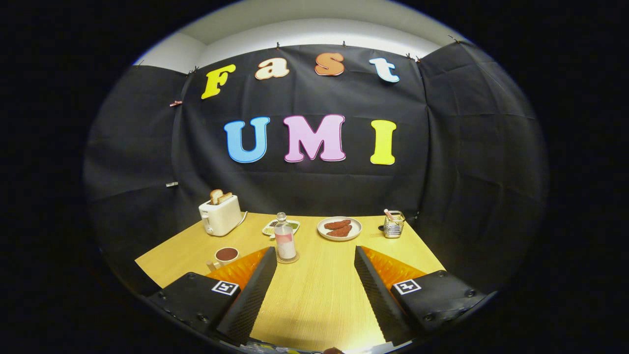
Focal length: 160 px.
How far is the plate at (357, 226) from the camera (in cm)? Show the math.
Actual size ≈ 20.1 cm
Opposite edges: (317, 228), (361, 228)
Apparent size = 361 - 317 = 44 px
Distance = focal length · actual size / apparent size = 160 · 20.1 / 44 = 73.1 cm
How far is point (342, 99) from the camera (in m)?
0.862
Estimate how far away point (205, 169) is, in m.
0.962
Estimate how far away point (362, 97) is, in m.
0.857
